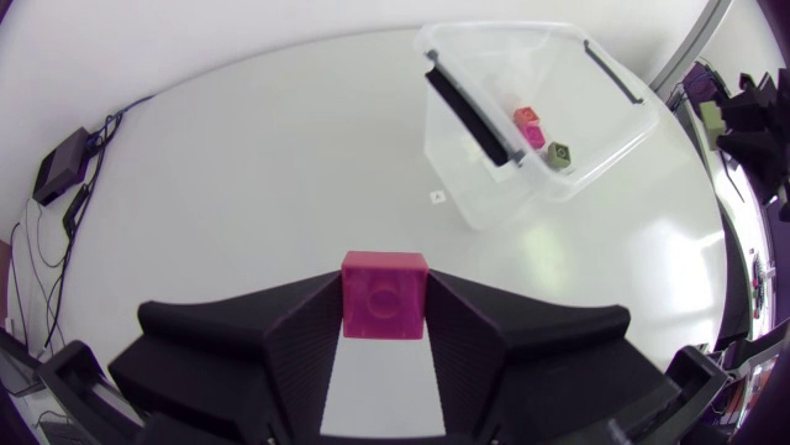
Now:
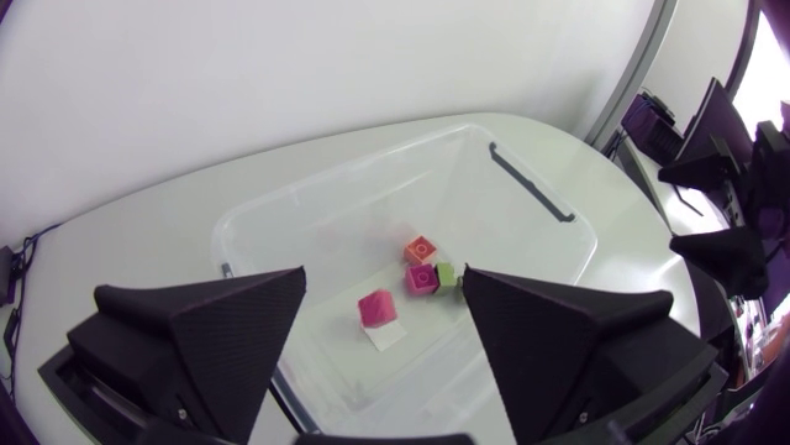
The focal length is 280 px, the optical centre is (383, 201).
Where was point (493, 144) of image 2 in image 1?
[586, 40]
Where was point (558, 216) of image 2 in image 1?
[631, 99]
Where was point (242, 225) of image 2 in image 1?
[437, 37]
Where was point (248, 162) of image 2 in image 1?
[372, 37]
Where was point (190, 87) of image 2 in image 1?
out of view
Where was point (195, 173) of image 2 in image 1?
[319, 43]
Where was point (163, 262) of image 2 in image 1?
[294, 106]
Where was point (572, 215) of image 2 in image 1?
[641, 99]
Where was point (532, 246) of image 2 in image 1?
[612, 121]
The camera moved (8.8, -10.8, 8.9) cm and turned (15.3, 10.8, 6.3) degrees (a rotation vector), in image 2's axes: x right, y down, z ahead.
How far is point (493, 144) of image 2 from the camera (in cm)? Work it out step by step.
In image 1: (586, 40)
Lens distortion: too large to triangulate
Depth ≈ 28.2 cm
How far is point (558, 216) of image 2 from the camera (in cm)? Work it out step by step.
In image 1: (631, 99)
Lens distortion: too large to triangulate
Depth ≈ 24.2 cm
